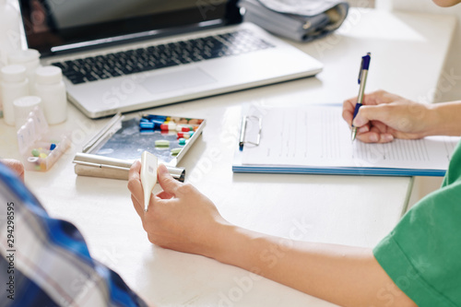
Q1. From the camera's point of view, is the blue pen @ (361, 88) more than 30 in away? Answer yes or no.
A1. yes

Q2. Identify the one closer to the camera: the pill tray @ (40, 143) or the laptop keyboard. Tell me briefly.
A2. The pill tray is closest.

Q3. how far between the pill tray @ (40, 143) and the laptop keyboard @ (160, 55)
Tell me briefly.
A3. I get 11.7 in.

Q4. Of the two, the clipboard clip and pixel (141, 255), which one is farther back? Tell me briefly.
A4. Looks like the clipboard clip.

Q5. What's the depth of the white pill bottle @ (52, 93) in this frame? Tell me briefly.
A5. About 43.6 in from the camera.

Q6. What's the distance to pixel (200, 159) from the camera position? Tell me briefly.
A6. Estimated at 41.8 in.

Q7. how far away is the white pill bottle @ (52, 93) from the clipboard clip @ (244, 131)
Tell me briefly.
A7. About 10.3 in, straight-line.

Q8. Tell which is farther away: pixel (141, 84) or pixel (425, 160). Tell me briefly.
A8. I think pixel (141, 84).

